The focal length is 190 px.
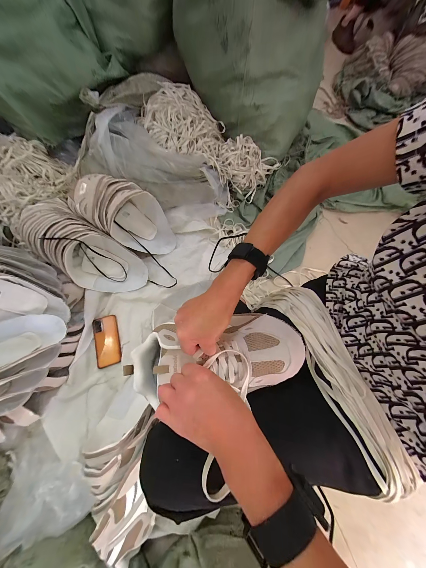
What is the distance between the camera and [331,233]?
0.781m

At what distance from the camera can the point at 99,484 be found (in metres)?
0.402

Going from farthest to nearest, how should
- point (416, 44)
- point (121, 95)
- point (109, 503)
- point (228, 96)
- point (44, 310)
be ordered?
point (416, 44) → point (121, 95) → point (228, 96) → point (44, 310) → point (109, 503)

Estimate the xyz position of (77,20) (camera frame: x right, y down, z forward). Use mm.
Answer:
(-457, -890, 634)

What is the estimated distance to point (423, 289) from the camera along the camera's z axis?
19.2cm

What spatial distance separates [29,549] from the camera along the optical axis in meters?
0.414

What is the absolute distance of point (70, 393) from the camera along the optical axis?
1.844ft

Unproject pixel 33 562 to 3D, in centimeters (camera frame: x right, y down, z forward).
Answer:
(-37.2, 57.6, 38.9)

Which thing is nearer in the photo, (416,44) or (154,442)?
(154,442)

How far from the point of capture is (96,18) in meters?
0.628

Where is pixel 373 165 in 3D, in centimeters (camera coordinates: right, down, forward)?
(17.8, -13.2, 20.8)

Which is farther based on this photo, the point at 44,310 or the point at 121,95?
the point at 121,95

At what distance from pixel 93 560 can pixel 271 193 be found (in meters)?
1.170

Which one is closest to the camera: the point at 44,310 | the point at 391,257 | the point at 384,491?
the point at 391,257

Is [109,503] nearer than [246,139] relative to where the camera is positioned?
Yes

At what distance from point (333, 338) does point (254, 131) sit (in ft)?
2.817

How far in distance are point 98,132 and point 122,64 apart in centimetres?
36.6

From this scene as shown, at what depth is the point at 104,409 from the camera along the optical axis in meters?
0.558

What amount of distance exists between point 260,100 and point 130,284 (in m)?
0.820

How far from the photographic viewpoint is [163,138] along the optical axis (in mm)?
680

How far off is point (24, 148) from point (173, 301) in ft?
2.601

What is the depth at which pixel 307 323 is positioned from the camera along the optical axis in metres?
0.306

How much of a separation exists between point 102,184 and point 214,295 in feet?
1.985
